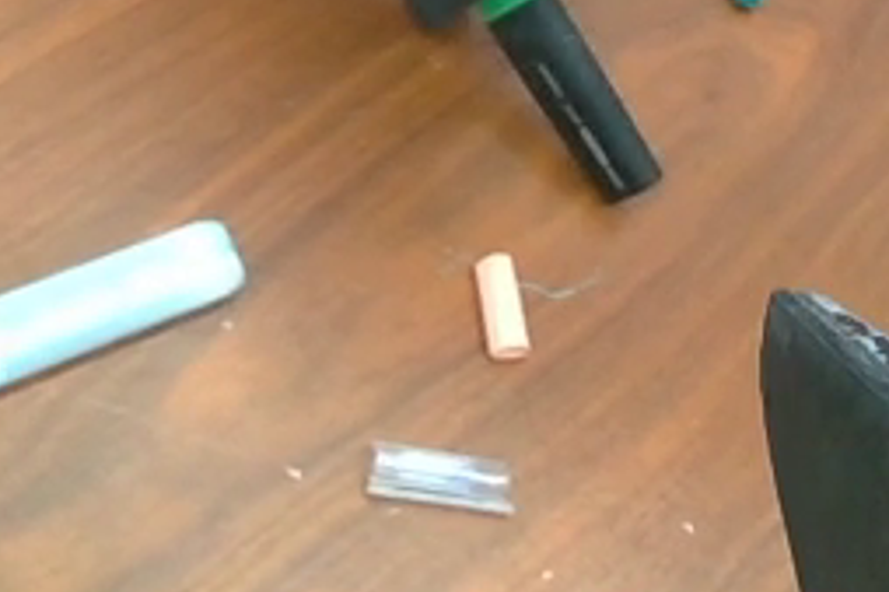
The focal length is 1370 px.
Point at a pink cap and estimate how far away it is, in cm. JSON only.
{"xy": [502, 303], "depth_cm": 41.7}
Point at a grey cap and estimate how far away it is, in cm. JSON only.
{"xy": [442, 478], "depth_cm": 38.9}
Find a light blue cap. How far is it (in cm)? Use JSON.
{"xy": [106, 306], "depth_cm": 37.6}
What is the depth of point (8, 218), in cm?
39.3
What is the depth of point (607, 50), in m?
0.484
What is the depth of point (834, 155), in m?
0.493
